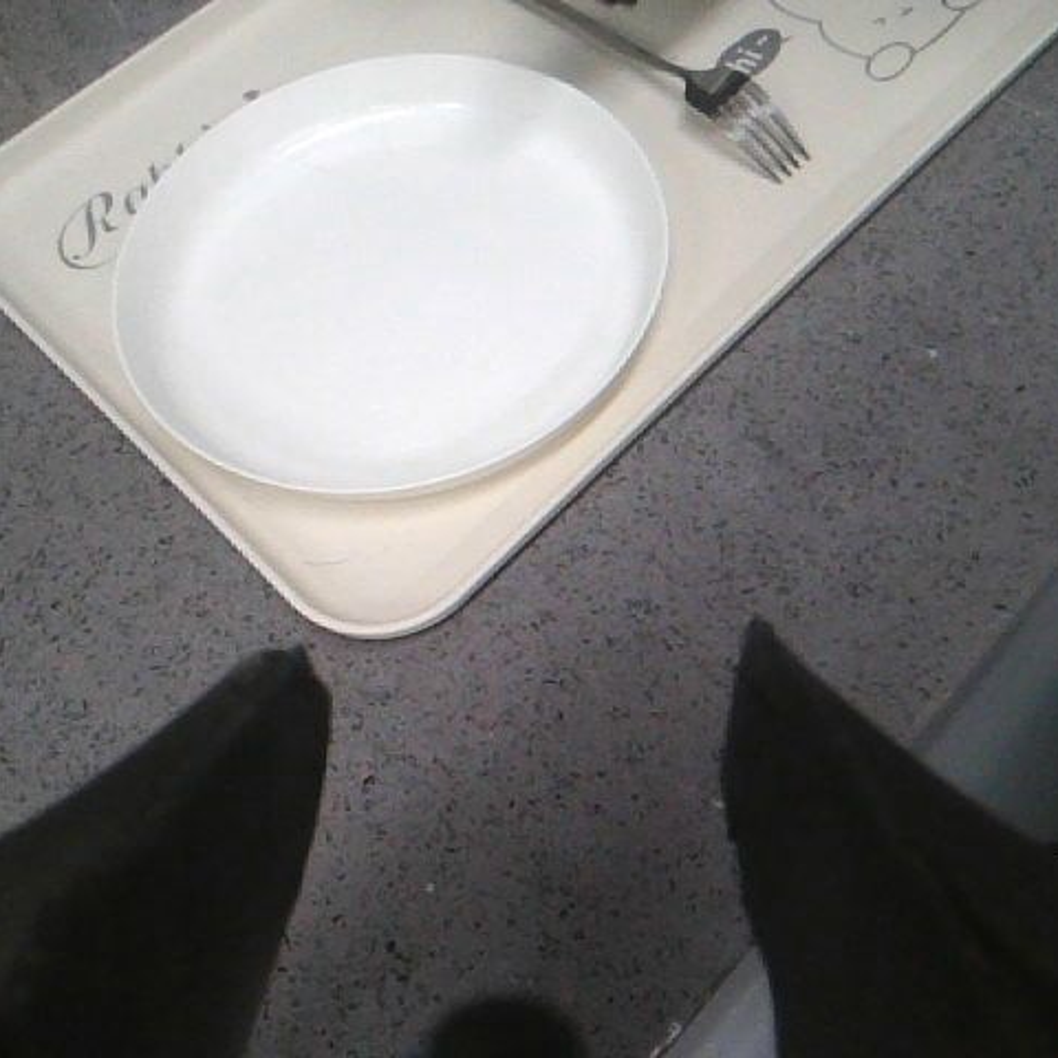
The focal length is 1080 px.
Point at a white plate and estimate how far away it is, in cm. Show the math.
Position in the image: (389, 276)
Opposite edges: (117, 275), (664, 275)
Size in pixels = 664 − 117 = 547 px
Actual size ≈ 18.2 cm
Distance from the camera = focal length × actual size ÷ size in pixels = 1080 × 18.2 ÷ 547 = 35.9 cm
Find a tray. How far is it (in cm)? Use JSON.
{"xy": [36, 219], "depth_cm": 40.8}
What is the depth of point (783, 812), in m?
0.102
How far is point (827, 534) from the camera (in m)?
0.310
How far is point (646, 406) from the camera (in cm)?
33.1
